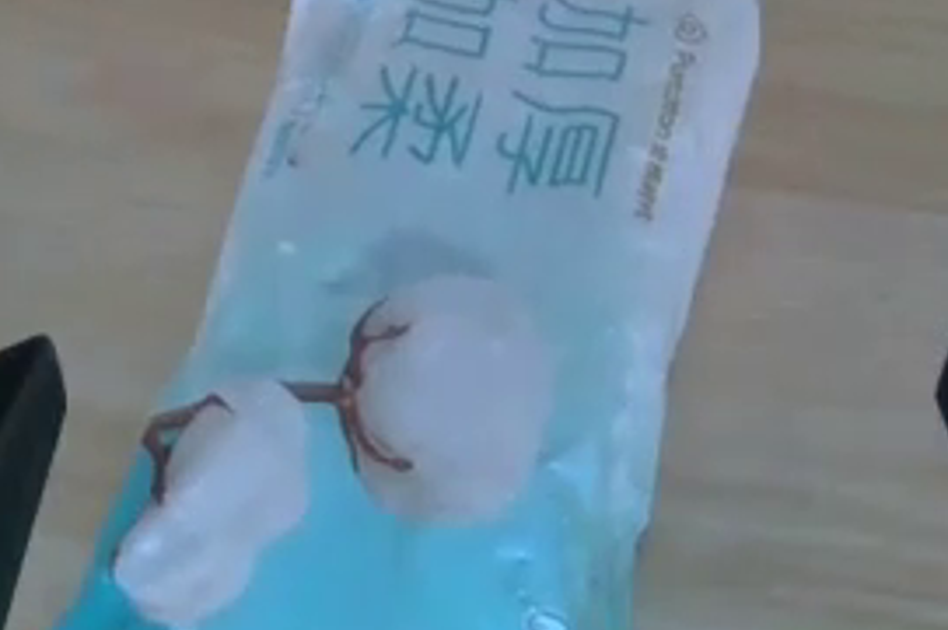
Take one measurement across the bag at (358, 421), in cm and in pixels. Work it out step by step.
True size: about 9.3 cm
Edges: (180, 371), (647, 504)
Size in the image = sqrt((647 - 180)^2 + (504 - 371)^2) = 486 px
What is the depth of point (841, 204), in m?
0.296
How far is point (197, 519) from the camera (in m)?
0.204
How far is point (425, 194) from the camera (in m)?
0.236
